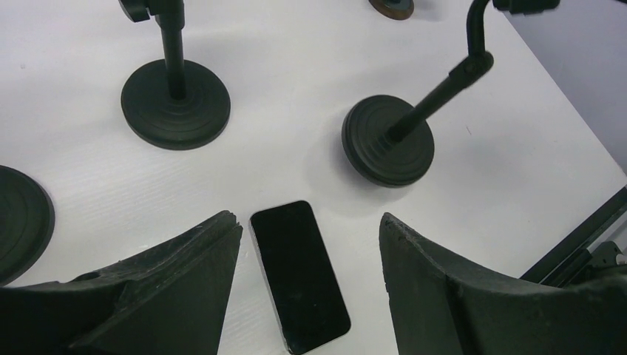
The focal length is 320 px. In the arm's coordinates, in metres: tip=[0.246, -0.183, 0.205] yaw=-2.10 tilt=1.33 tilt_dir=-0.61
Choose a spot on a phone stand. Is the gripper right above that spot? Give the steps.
Phone stand: at (175, 94)
Spot straight below the gripper: (252, 274)
Error right in the image ≈ -0.101 m
Error up in the image ≈ 0.174 m
Image right, in the arm's axes = (cos(yaw), sin(yaw)) = (cos(-2.10), sin(-2.10)) = (-0.505, -0.863)
Image up, in the arm's axes = (-sin(yaw), cos(yaw)) = (0.863, -0.505)
Move = error right · image right + error up · image up = -0.101 · (-0.505, -0.863) + 0.174 · (0.863, -0.505) = (0.201, -0.001) m
Goal = tip + move = (0.246, -0.183) + (0.201, -0.001) = (0.447, -0.184) m
Length of the move = √(0.201² + (-0.001)²) = 0.201 m
Lined up (within 0.02 m)? 0.201 ≥ 0.02, so no
